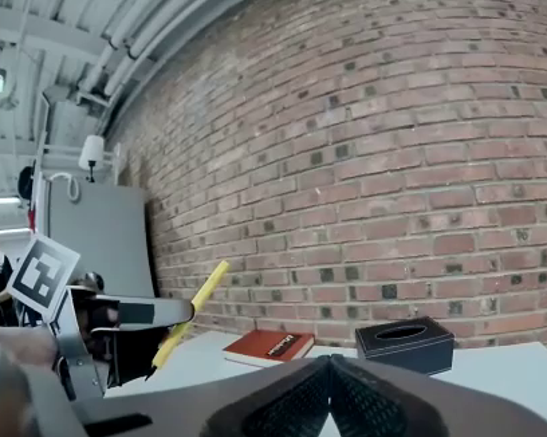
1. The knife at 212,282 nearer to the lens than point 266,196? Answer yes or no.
yes
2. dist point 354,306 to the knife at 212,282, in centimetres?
~42.3 centimetres
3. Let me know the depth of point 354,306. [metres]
Somewhere near 0.494 metres.
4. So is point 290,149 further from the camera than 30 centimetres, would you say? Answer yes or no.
yes
